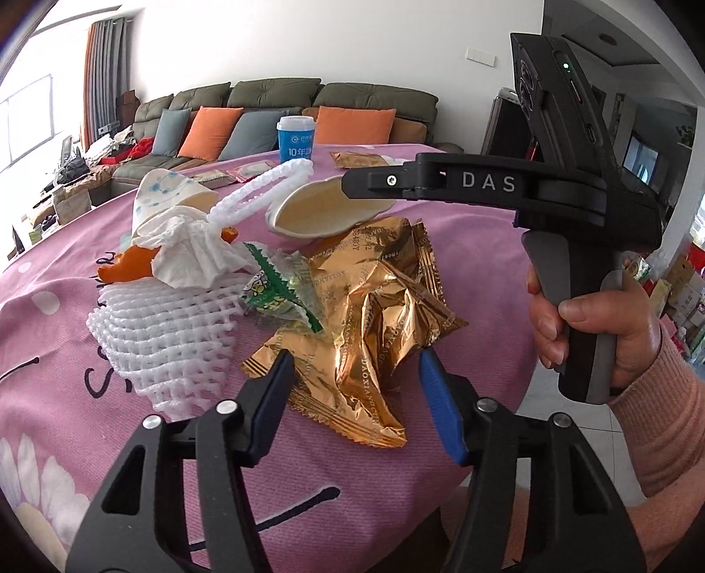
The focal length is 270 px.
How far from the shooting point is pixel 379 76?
1282 mm

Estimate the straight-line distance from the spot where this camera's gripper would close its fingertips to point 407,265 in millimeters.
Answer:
62

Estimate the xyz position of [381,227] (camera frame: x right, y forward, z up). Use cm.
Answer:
(1.5, 16.1, 3.4)

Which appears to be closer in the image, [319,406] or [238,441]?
[238,441]

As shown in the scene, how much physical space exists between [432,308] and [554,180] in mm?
75

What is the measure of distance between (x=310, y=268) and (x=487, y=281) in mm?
143

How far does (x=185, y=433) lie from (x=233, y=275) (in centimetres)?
10.7

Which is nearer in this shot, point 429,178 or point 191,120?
point 429,178

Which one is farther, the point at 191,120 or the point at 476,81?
the point at 191,120

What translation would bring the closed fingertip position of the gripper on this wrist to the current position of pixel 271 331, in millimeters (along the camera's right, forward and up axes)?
(-47, 13, 8)

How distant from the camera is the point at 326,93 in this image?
1315 mm

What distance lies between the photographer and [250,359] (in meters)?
0.12

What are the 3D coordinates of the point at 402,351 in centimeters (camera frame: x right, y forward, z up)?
(1.9, 10.8, -2.8)

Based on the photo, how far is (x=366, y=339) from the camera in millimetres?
110

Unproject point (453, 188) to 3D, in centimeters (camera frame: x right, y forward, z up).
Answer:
(3.4, 8.7, 3.3)

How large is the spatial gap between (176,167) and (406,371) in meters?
1.79

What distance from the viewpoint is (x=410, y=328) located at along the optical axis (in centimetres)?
10.9

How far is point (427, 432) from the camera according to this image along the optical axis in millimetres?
111

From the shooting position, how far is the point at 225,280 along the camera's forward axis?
148 mm

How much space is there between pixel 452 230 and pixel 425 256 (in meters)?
0.11

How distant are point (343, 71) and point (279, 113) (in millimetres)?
507

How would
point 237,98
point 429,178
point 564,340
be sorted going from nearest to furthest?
1. point 429,178
2. point 564,340
3. point 237,98

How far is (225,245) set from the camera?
160mm

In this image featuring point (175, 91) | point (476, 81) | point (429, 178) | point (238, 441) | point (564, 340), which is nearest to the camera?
point (238, 441)

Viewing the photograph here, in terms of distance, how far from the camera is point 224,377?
11.8 cm

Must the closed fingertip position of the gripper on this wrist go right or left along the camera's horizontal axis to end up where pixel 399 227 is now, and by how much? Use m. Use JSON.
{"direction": "right", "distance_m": 0.026}

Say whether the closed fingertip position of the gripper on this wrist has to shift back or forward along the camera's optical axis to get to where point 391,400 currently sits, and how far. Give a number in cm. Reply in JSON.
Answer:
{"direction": "back", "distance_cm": 2.5}
